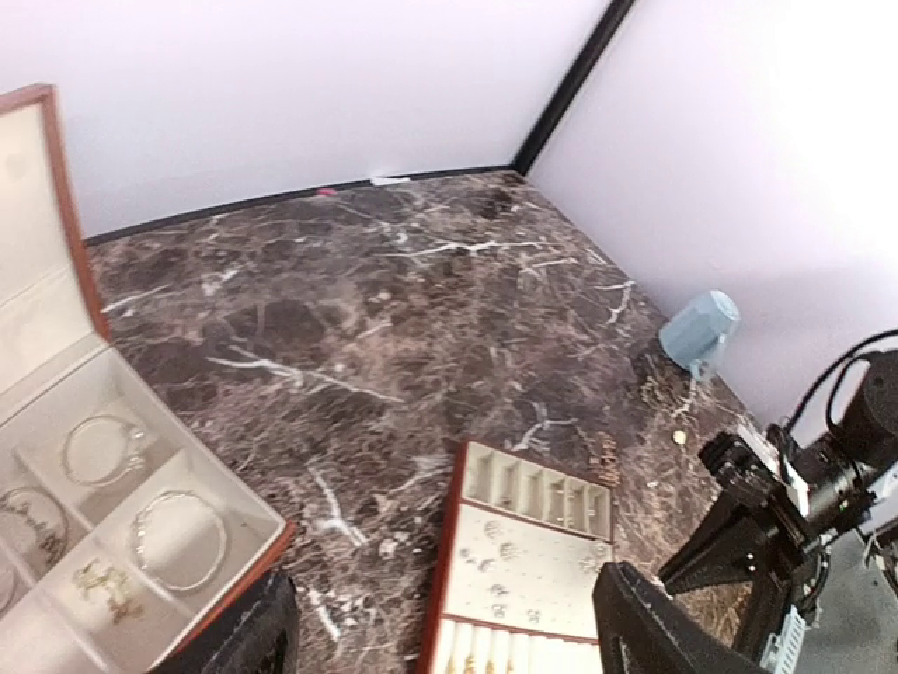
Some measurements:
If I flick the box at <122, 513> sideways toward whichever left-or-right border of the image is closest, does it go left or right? left
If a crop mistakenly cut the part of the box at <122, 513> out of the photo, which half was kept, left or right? right
